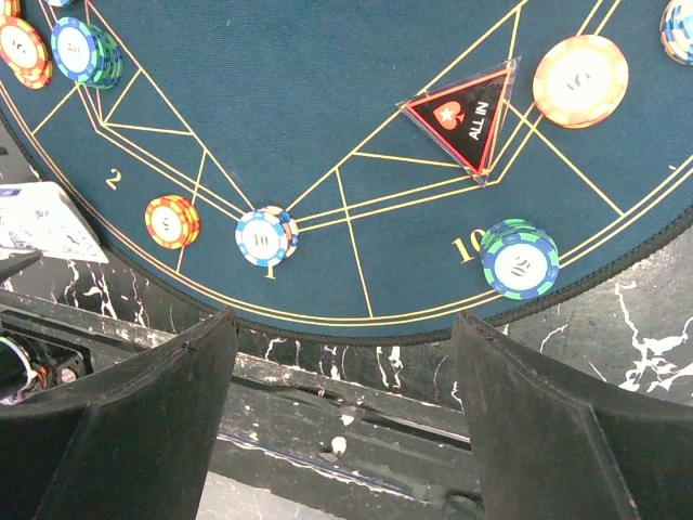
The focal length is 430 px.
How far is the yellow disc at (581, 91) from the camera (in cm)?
19.5
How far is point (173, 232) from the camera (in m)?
0.327
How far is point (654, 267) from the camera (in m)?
0.241
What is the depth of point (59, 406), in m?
0.065
